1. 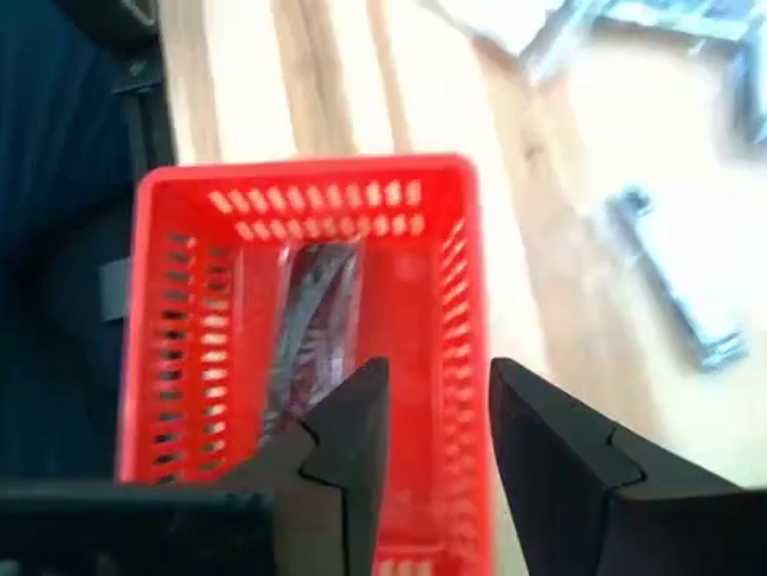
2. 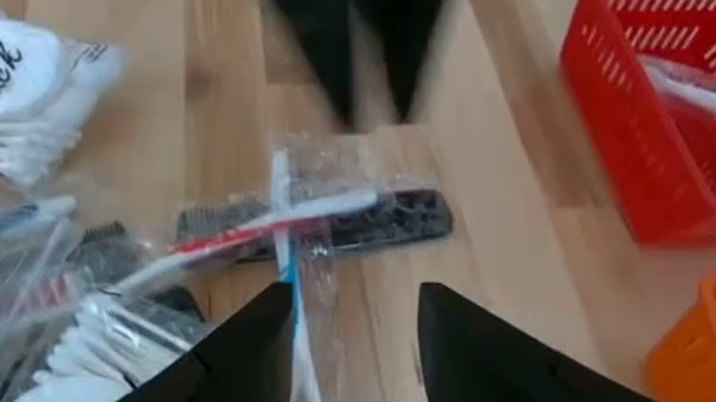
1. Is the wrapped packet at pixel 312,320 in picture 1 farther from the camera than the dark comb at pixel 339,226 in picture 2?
No.
